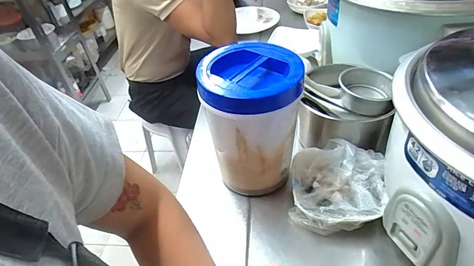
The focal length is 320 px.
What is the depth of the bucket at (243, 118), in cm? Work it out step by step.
Edges: (249, 41), (249, 195)
Physical span ≈ 26.8 cm
Span in pixels = 195 − 41 = 154 px
Distance = focal length × physical span / span in pixels = 320 × 26.8 / 154 = 55.7 cm
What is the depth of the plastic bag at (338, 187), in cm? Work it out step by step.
Edges: (292, 186), (384, 186)
Physical span ≈ 16.0 cm
Span in pixels = 384 − 292 = 92 px
Distance = focal length × physical span / span in pixels = 320 × 16.0 / 92 = 55.7 cm
